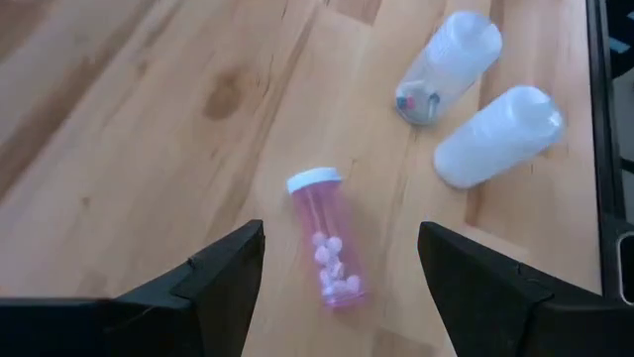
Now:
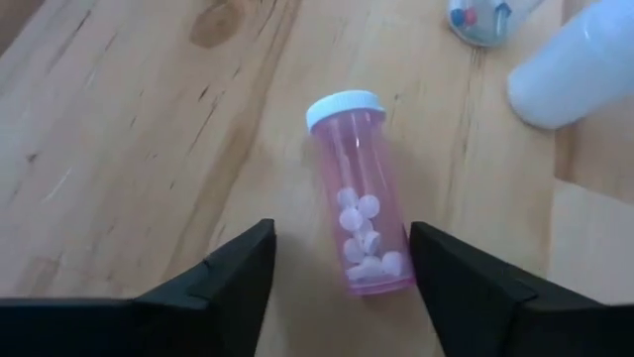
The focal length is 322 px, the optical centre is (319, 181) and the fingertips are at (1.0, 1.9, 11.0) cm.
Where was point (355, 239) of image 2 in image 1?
[327, 268]
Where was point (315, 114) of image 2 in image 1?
[294, 184]
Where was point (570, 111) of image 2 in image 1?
[478, 176]
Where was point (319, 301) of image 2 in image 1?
[299, 314]
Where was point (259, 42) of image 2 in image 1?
[254, 116]
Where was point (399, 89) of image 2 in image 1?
[356, 156]
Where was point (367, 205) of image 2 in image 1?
[333, 244]
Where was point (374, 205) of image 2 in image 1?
[338, 244]
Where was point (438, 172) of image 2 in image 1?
[381, 220]
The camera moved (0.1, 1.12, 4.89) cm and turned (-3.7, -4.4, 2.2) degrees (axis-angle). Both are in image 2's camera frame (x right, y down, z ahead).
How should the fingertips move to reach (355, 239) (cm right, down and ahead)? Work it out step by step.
Same point in image 1: (327, 268)
Lens distortion: small, but the parallax is too slight for a reliable depth
Depth by eye ≈ 10.3 cm
Right of the camera = (x - centre x) * depth / focal length = (355 - 319) * 10.3 / 322 = 1.2 cm
Down from the camera = (y - centre y) * depth / focal length = (239 - 181) * 10.3 / 322 = 1.9 cm
From the fingertips = (right, down, depth) - fingertips = (1.2, 1.9, 10.3) - (1.0, 1.9, 11.0) = (0.2, 0.0, -0.7) cm
Would the fingertips close on that exact spot? yes
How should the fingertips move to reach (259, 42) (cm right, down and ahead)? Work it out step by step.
Same point in image 1: (254, 116)
Lens distortion: small
Without the rotation = (254, 116) rotated by (3.7, 4.4, -2.2) degrees = (276, 97)
Disparity in y = 97 - 42 = 55 px
Pixels from centre = 97 - 181 = -84 px
Depth = (focal length * move down - pixels from centre * move ahead) / disparity = (322 * 1.12 - (-84) * 4.89) / 55 = (360.64 - (-410.76)) / 55 = 771.4 / 55 = 14.0 cm
Right of the camera = (x - centre x) * depth / focal length = (259 - 319) * 14.0 / 322 = -2.6 cm
Down from the camera = (y - centre y) * depth / focal length = (42 - 181) * 14.0 / 322 = -6.0 cm
From the fingertips = (right, down, depth) - fingertips = (-2.6, -6.0, 14.0) - (1.0, 1.9, 11.0) = (-3.6, -7.9, 3.0) cm
Would the fingertips close on that exact spot? no
